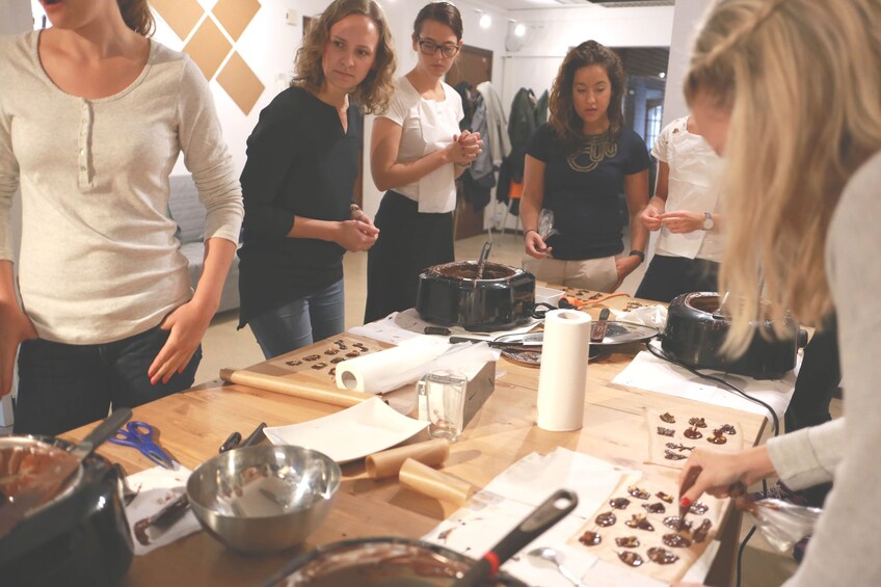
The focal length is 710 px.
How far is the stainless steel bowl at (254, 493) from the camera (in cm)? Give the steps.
Endpoints: (185, 488), (339, 488)
Physical span: about 21.8 cm
Apparent span = 339 - 185 = 154 px
Distance from the camera = focal length * physical span / apparent span = 710 * 21.8 / 154 = 100.5 cm
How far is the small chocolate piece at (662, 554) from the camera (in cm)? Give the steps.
Endpoints: (647, 550), (676, 561)
Physical span: about 4.2 cm
Apparent span = sqrt((676 - 647)^2 + (561 - 550)^2) = 31 px
Distance from the camera = focal length * physical span / apparent span = 710 * 4.2 / 31 = 96.2 cm
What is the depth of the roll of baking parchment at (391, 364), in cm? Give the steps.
Endpoints: (335, 383), (449, 344)
Physical span: about 26.1 cm
Apparent span = sqrt((449 - 335)^2 + (383 - 344)^2) = 120 px
Distance from the camera = focal length * physical span / apparent span = 710 * 26.1 / 120 = 154.4 cm
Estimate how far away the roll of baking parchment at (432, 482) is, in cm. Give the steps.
Endpoints: (400, 468), (468, 498)
Physical span: about 11.7 cm
Apparent span = sqrt((468 - 400)^2 + (498 - 468)^2) = 74 px
Distance from the camera = focal length * physical span / apparent span = 710 * 11.7 / 74 = 112.3 cm
